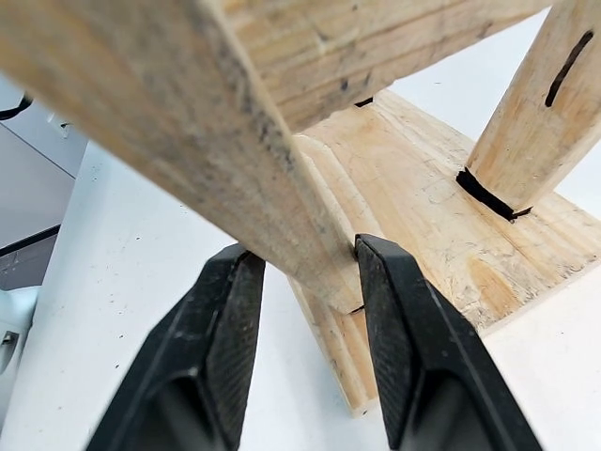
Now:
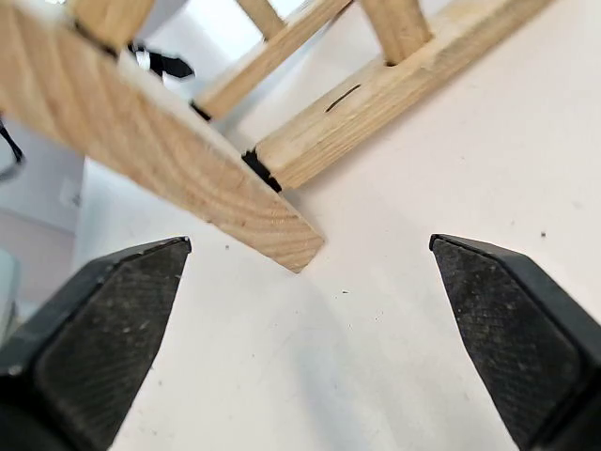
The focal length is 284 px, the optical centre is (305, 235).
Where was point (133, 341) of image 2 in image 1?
on the gripper
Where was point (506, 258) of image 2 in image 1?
on the gripper
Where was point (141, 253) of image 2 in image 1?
on the gripper
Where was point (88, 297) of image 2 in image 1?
on the gripper
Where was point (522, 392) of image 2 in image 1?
on the gripper
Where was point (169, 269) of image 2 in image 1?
on the gripper
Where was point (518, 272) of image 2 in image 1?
on the gripper
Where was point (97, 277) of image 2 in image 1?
on the gripper
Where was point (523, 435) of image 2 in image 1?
on the gripper
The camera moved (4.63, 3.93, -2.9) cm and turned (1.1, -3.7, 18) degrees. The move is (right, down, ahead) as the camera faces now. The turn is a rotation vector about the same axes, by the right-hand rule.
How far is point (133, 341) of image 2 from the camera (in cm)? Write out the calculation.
Same point in image 1: it moves with the camera, so can't triangulate
Depth by eye ≈ 6.8 cm
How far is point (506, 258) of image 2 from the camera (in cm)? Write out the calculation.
Same point in image 1: it moves with the camera, so can't triangulate
Depth by eye ≈ 6.7 cm
